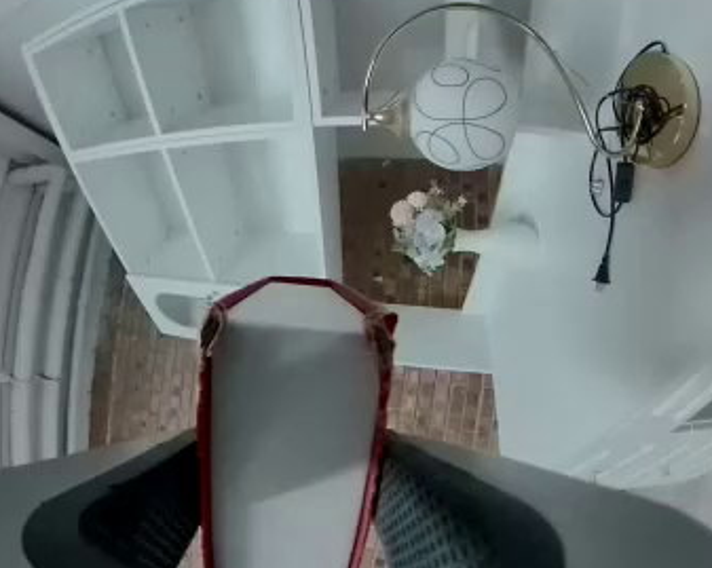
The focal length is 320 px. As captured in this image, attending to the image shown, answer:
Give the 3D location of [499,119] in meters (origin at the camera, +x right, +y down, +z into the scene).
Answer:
(0.166, -0.179, 0.331)

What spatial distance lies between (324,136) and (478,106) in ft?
1.373

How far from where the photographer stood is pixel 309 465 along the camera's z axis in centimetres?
8.1

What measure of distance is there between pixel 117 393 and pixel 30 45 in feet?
5.264

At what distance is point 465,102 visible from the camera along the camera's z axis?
326 millimetres

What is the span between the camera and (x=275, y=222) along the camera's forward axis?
1.036 meters

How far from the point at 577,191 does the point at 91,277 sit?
6.521 feet

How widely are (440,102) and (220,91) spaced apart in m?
0.687

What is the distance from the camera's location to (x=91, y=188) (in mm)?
694

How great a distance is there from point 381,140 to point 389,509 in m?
1.425

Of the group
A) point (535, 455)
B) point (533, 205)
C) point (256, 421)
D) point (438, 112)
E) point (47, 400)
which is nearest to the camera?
point (256, 421)

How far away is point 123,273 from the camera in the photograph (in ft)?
4.772

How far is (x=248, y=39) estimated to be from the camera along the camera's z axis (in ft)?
2.112

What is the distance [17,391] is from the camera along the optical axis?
2.987 ft

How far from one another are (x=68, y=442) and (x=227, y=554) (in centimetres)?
196.0

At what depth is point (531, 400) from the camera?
72.4 cm

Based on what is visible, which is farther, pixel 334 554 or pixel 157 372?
pixel 157 372

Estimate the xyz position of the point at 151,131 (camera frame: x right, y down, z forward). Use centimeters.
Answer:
(-47.6, -36.9, 61.7)

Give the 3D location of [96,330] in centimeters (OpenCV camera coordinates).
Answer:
(-140.1, 27.4, 138.7)

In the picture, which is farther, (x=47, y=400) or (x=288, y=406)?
(x=47, y=400)

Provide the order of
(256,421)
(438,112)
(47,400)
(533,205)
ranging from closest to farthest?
(256,421) → (438,112) → (533,205) → (47,400)

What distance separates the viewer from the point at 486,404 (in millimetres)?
1289
